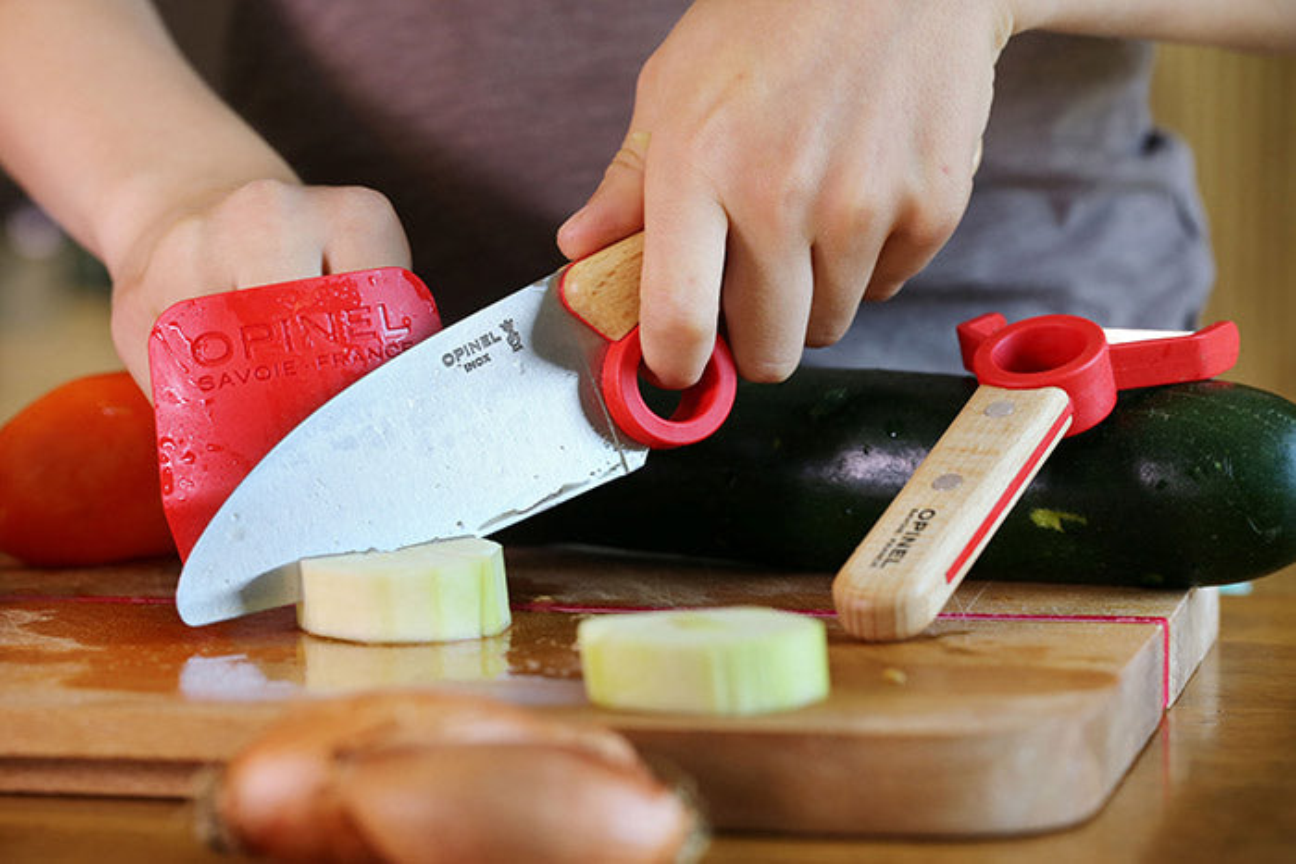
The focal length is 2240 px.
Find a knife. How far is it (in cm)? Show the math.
Pixel: (454, 435)
Opposite edges: (182, 574), (721, 341)
Apparent size = √((721 - 182)² + (574 - 341)²) = 587 px
Physical size ≈ 11.9 cm
Depth = focal length × physical size / apparent size = 2240 × 11.9 / 587 = 45.4 cm
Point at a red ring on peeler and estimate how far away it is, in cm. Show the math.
Pixel: (1052, 363)
Opposite edges: (982, 343), (1115, 383)
Apparent size = √((1115 - 982)² + (383 - 343)²) = 139 px
Physical size ≈ 2.9 cm
Depth = focal length × physical size / apparent size = 2240 × 2.9 / 139 = 46.7 cm
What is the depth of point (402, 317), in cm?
46.3
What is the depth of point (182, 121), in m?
0.550
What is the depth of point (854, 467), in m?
0.493
